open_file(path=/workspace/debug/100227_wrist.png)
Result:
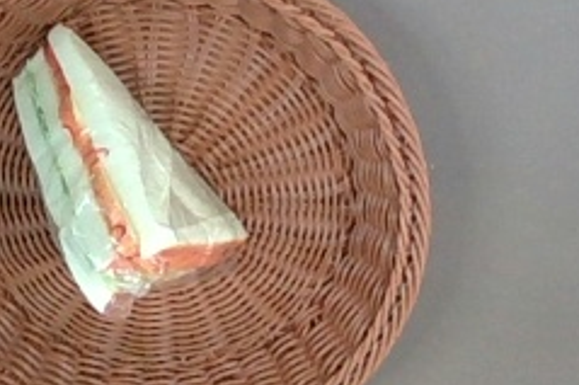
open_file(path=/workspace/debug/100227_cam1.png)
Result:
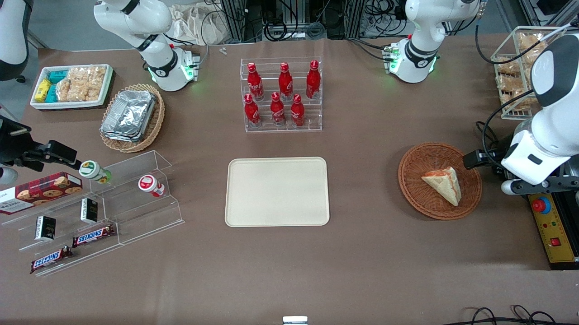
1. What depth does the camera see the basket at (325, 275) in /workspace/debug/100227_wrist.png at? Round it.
The camera sees the basket at (325, 275) in /workspace/debug/100227_wrist.png at a depth of 53 cm.
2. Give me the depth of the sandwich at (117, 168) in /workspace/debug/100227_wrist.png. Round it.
The camera is separated from the sandwich at (117, 168) in /workspace/debug/100227_wrist.png by 43 cm.
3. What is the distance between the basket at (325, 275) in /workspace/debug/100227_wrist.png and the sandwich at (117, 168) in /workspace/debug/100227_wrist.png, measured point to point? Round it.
Measured in 3D, the distance from the basket at (325, 275) in /workspace/debug/100227_wrist.png to the sandwich at (117, 168) in /workspace/debug/100227_wrist.png is 16 cm.
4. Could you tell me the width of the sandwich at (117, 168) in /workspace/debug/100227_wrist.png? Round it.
Width-wise, the sandwich at (117, 168) in /workspace/debug/100227_wrist.png comes in at 7 cm.
